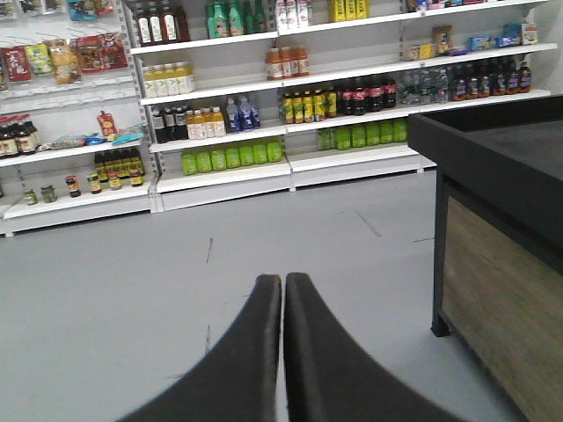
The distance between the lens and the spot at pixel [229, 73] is three hundred four centimetres.
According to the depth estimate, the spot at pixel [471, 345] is one hundred twenty-four centimetres from the camera.
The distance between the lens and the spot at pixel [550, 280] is eighty-eight centimetres.
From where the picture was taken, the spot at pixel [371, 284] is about one hundred eighty centimetres away.
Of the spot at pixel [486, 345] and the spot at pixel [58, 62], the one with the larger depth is the spot at pixel [58, 62].
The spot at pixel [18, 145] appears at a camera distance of two hundred seventy-six centimetres.
